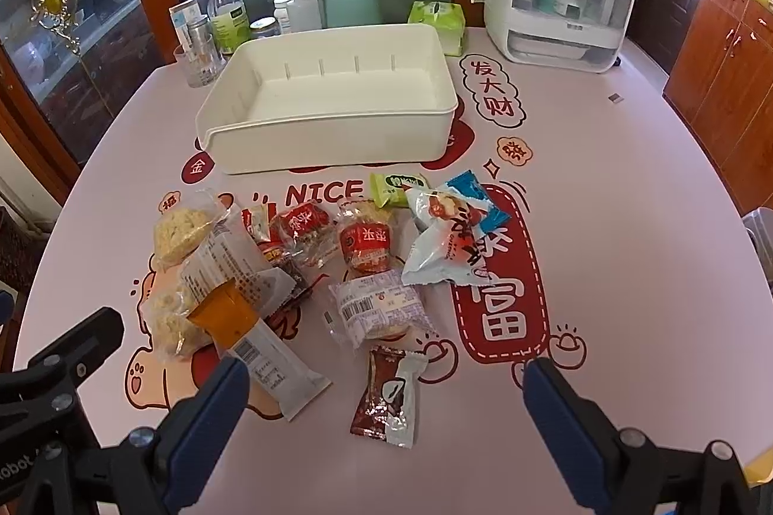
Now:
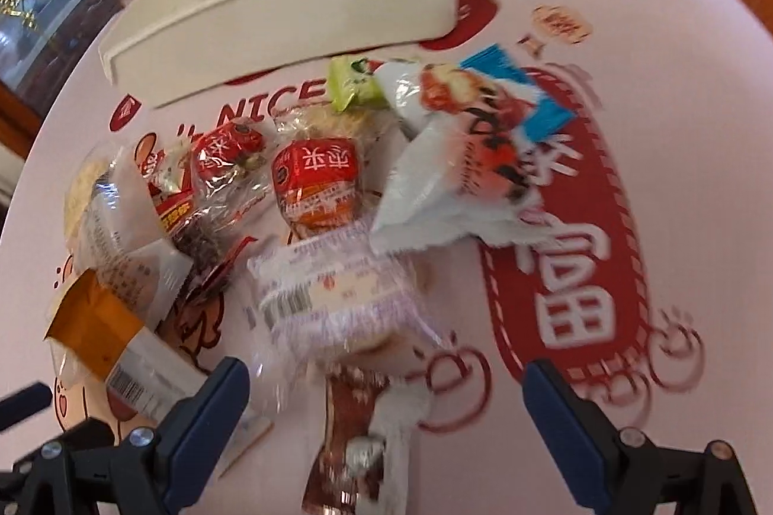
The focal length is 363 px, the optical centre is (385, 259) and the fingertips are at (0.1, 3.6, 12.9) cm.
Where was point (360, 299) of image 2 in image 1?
[397, 305]
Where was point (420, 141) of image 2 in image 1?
[427, 232]
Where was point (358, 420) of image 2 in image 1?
[388, 373]
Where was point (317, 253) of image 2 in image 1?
[372, 283]
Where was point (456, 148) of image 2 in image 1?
[445, 237]
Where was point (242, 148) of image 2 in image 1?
[319, 221]
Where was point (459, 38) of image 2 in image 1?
[447, 161]
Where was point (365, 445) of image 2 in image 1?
[393, 385]
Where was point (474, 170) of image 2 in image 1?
[453, 248]
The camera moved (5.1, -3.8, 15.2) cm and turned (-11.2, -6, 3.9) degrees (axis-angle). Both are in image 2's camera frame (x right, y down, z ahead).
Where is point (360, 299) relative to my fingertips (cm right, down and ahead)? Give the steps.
Same point in image 1: (397, 305)
Lens distortion: small
Without the rotation = (397, 305) rotated by (11.2, 6, -3.9) degrees = (436, 232)
Parallax in x = 436 - 360 = 76 px
Pixels from centre = 436 - 385 = 51 px
Depth = (focal length * move right - pixels from centre * move ahead) / parallax = (363 * 5.1 - 51 * 15.2) / 76 = (1851.3 - 775.2) / 76 = 1076.1 / 76 = 14.2 cm
Right of the camera = (x - centre x) * depth / focal length = (360 - 385) * 14.2 / 363 = -1.0 cm
Down from the camera = (y - centre y) * depth / focal length = (299 - 259) * 14.2 / 363 = 1.6 cm
Offset = (right, down, depth) - fingertips = (-1.0, 1.6, 14.2) - (0.1, 3.6, 12.9) = (-1.1, -2.0, 1.3) cm
Would the fingertips close on that exact spot? no
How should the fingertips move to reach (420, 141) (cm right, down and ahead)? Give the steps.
Same point in image 1: (427, 232)
Lens distortion: small
Without the rotation = (427, 232) rotated by (11.2, 6, -3.9) degrees = (464, 153)
Parallax in x = 464 - 420 = 44 px
Pixels from centre = 464 - 385 = 79 px
Depth = (focal length * move right - pixels from centre * move ahead) / parallax = (363 * 5.1 - 79 * 15.2) / 44 = (1851.3 - 1200.8) / 44 = 650.5 / 44 = 14.8 cm
Right of the camera: about 1.5 cm
Down from the camera: about -5.0 cm
Offset = (right, down, depth) - fingertips = (1.5, -5.0, 14.8) - (0.1, 3.6, 12.9) = (1.4, -8.6, 1.9) cm
Would the fingertips close on that exact spot? no
